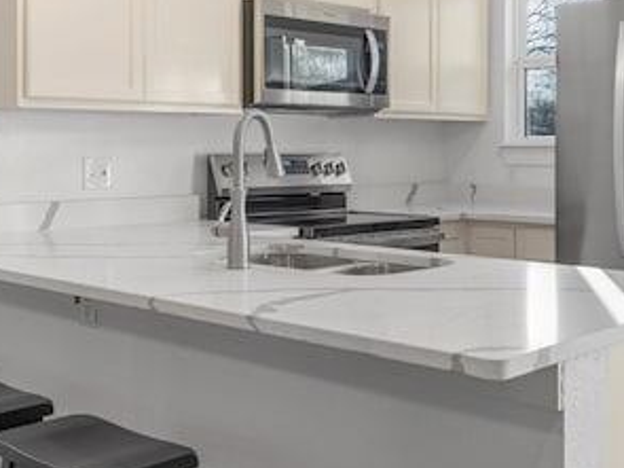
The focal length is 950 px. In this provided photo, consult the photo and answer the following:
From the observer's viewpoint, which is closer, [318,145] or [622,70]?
[622,70]

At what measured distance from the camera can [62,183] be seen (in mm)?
3622

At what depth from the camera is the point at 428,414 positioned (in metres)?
1.67

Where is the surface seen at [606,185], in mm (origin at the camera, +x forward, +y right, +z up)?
(3448, 1090, 179)

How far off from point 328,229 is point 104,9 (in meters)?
1.20

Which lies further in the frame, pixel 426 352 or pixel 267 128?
pixel 267 128

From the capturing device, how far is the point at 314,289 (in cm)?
196

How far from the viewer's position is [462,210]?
15.4 ft

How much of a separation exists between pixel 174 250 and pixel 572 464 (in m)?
1.51

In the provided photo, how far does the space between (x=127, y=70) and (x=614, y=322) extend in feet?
7.61

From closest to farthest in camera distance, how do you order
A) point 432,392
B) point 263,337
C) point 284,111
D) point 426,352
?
1. point 426,352
2. point 432,392
3. point 263,337
4. point 284,111

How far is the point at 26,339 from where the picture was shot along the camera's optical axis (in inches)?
110

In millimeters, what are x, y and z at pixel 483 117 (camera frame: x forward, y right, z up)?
(4847, 886, 601)

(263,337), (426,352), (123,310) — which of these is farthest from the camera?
(123,310)

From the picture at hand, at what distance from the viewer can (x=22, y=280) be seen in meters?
2.34

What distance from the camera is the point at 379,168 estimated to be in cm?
481

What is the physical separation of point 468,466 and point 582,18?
237cm

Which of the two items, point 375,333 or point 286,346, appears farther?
point 286,346

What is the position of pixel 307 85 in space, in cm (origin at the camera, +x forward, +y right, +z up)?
(391, -2, 61)

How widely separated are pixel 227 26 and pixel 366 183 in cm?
133

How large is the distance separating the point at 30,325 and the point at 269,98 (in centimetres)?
142

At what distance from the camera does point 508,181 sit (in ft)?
16.0

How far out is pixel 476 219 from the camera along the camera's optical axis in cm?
450
